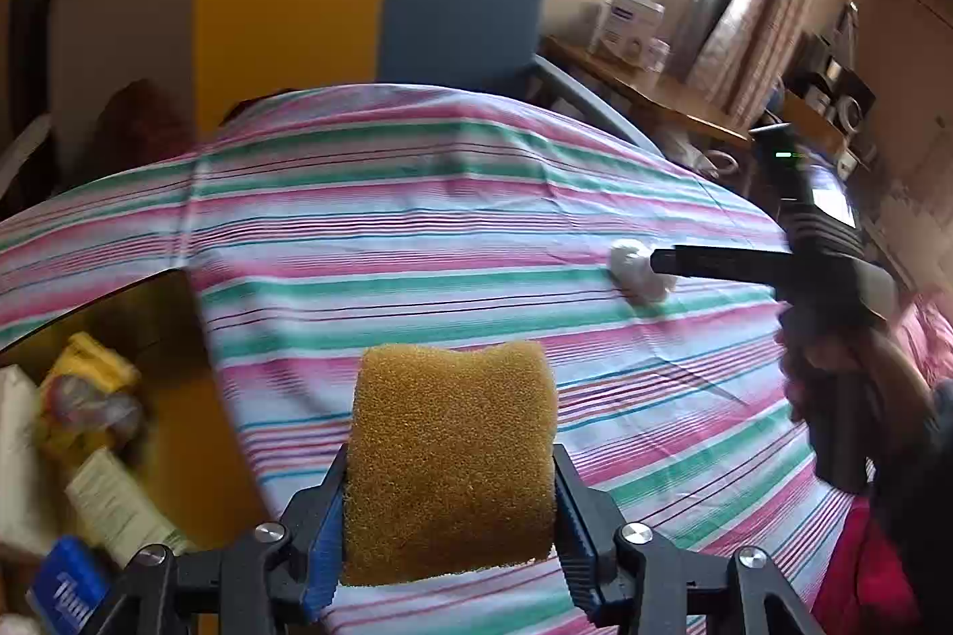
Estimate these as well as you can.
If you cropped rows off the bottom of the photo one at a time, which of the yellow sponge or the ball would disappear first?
the yellow sponge

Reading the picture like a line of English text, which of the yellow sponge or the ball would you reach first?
the yellow sponge

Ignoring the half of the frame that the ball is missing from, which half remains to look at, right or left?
right

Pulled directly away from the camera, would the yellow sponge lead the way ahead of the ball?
no

